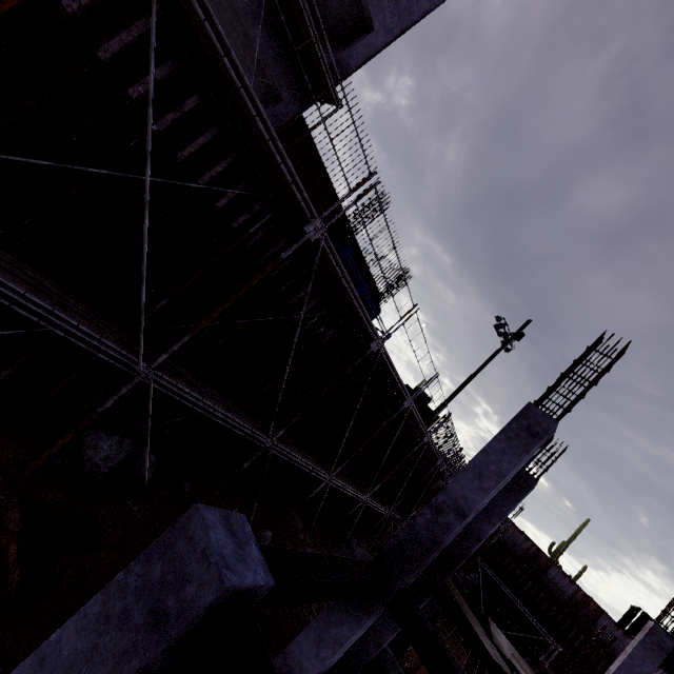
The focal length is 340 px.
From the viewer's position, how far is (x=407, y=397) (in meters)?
11.9

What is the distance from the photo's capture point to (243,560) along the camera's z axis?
2406 millimetres

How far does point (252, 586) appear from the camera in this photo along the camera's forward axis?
7.54ft

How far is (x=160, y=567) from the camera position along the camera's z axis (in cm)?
229

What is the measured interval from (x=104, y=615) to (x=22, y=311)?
12.7 feet

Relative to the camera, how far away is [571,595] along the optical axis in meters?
27.5

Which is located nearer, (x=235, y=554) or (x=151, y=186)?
(x=235, y=554)

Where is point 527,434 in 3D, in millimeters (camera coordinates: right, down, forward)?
(3589, 1839, 6363)

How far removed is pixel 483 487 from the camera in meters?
6.16

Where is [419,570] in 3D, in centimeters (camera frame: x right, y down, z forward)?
(149, 419, 606)

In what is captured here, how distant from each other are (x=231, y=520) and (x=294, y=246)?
181 inches

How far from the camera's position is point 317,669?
5.63 meters

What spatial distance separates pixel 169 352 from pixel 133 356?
0.53 m

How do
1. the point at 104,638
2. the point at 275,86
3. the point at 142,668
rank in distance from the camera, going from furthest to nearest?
the point at 275,86, the point at 104,638, the point at 142,668

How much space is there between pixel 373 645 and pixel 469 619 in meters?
2.75

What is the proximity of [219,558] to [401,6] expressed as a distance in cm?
1577

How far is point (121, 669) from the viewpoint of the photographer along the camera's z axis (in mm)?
2023

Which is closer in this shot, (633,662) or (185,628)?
(185,628)

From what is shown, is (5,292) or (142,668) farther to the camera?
(5,292)

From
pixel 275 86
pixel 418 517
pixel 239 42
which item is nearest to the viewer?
pixel 418 517

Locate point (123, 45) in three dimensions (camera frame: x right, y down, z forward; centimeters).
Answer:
(-299, -408, 472)

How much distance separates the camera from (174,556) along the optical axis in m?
2.29

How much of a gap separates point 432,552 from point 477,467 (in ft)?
5.61
